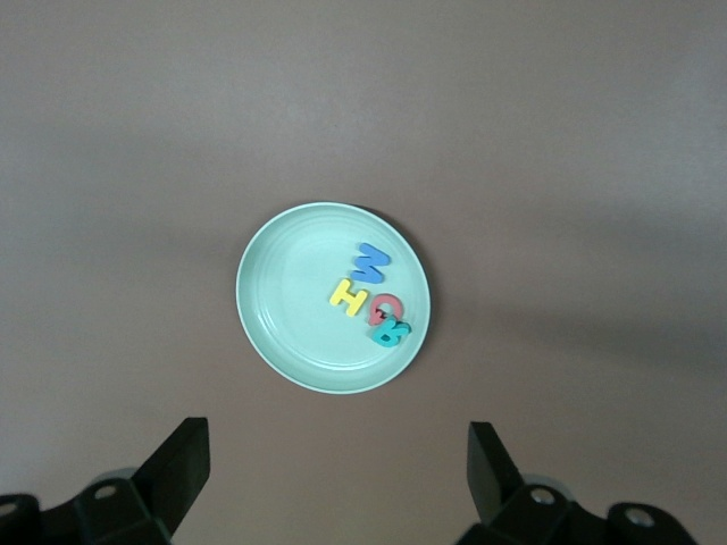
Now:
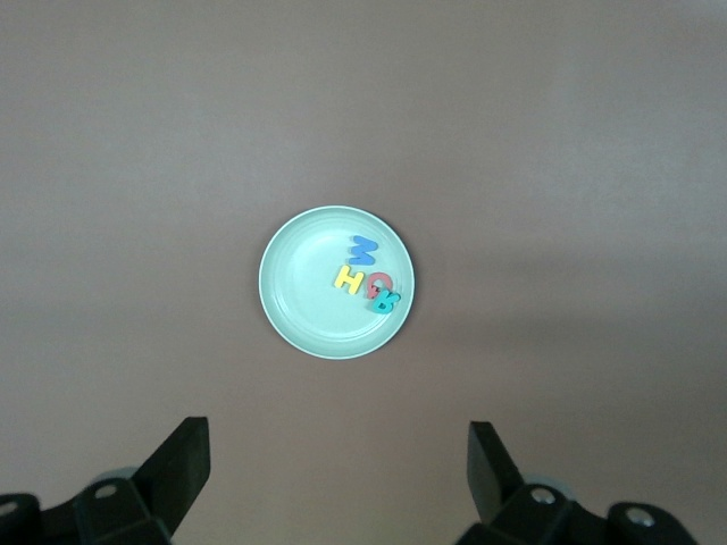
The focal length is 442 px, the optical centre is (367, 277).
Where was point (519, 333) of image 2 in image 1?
[565, 395]
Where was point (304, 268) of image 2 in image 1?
[296, 275]
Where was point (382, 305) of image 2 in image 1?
[385, 337]
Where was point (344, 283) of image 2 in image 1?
[342, 301]
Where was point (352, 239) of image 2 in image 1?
[358, 246]
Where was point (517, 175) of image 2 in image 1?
[598, 186]
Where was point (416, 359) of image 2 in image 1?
[423, 404]
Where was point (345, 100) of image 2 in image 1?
[367, 57]
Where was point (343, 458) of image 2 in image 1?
[324, 497]
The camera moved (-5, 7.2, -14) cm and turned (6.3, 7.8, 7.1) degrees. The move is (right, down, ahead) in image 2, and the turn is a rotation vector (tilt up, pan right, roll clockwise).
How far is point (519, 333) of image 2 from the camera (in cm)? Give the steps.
Match in image 1: (565, 395)
Lens distortion: small
Corrected for the turn = (565, 395) rotated by (-6.3, -7.8, -7.1) degrees = (517, 419)
Shift in y = 419 - 333 = 86 px
Pixels from centre = 419 - 277 = 142 px
Depth = (focal length * move down - pixels from centre * move ahead) / shift = (442 * 7.2 - 142 * (-14)) / 86 = (3182.4 - (-1988)) / 86 = 5170.4 / 86 = 60.1 cm
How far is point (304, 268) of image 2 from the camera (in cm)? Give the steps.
Match in image 1: (296, 275)
Lens distortion: small
Corrected for the turn = (296, 275) rotated by (-6.3, -7.8, -7.1) degrees = (235, 337)
Shift in x = 235 - 304 = -69 px
Pixels from centre = 235 - 367 = -132 px
Depth = (focal length * move right - pixels from centre * move ahead) / shift = (442 * (-5) - (-132) * (-14)) / (-69) = (-2210 - 1848) / (-69) = -4058 / (-69) = 58.8 cm
